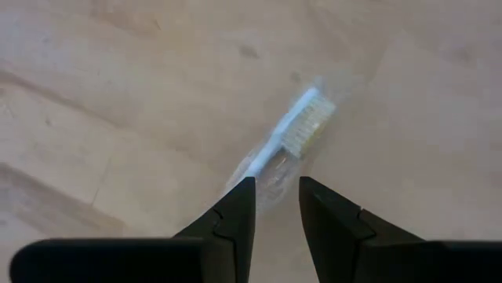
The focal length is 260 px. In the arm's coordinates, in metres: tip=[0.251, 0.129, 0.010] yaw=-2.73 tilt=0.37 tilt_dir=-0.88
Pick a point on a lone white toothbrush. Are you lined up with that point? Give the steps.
Lone white toothbrush: at (292, 141)
Spot straight below the gripper: (277, 179)
Error right in the picture ≈ 0.007 m
Error up in the picture ≈ 0.020 m
Picture right, in the arm's axes = (cos(yaw), sin(yaw)) = (cos(-2.73), sin(-2.73)) = (-0.916, -0.400)
Picture up, in the arm's axes = (-sin(yaw), cos(yaw)) = (0.400, -0.916)
Move = error right × picture right + error up × picture up = 0.007 × (-0.916, -0.400) + 0.020 × (0.400, -0.916) = (0.002, -0.021) m
Goal = tip + move = (0.251, 0.129) + (0.002, -0.021) = (0.253, 0.108) m
Distance to move = √(0.002² + (-0.021)²) = 0.021 m
Lined up (within 0.02 m)? 0.021 ≥ 0.02, so no
